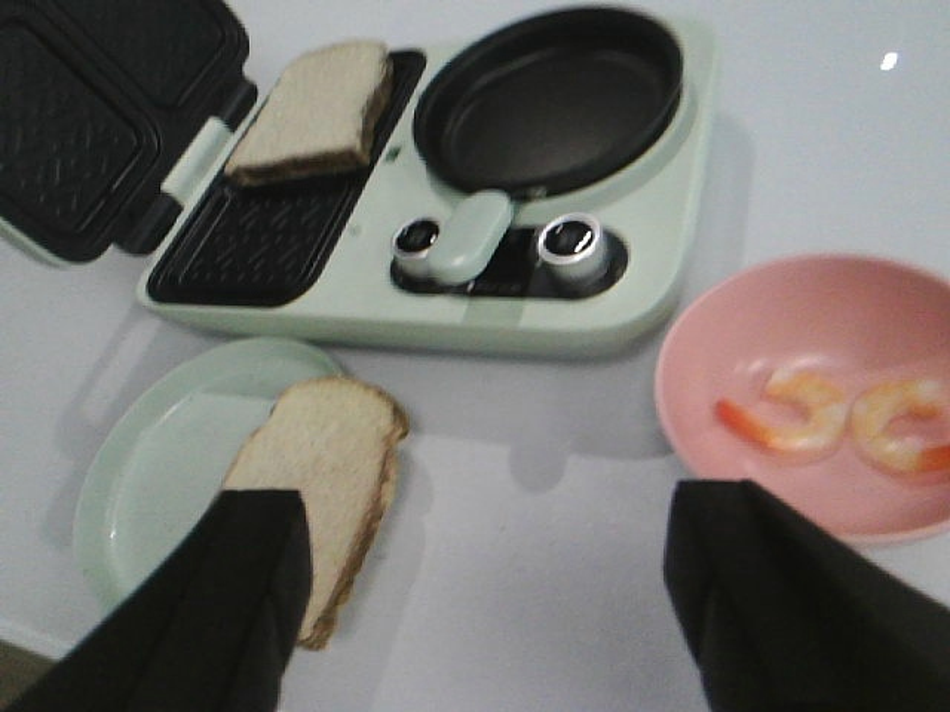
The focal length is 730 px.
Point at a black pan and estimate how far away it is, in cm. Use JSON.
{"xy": [558, 97], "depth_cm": 45.6}
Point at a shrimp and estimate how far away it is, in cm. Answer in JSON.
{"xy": [882, 404], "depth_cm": 31.7}
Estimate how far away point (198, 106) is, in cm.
54.1
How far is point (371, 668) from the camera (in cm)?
34.6
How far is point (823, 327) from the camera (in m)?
0.335
